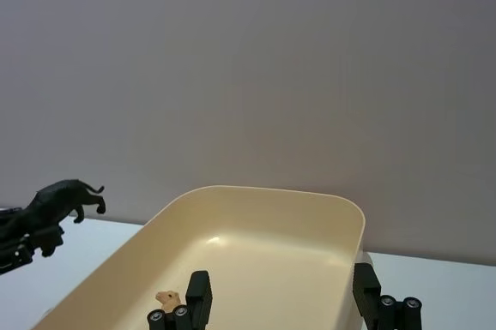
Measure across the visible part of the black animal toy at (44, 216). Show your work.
Real size ≈ 5.4 cm
Edges: (34, 197), (59, 245)
Size in the image = √((59 − 34)² + (245 − 197)²) = 54 px
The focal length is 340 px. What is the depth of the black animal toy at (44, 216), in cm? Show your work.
Distance = focal length × real size / size in the image = 340 × 5.4 / 54 = 34.0 cm
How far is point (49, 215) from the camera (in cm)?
32.2
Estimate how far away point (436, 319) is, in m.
0.330
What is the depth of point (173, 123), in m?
0.406
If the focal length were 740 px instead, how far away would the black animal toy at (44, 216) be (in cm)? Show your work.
Distance = focal length × real size / size in the image = 740 × 5.4 / 54 = 74.0 cm
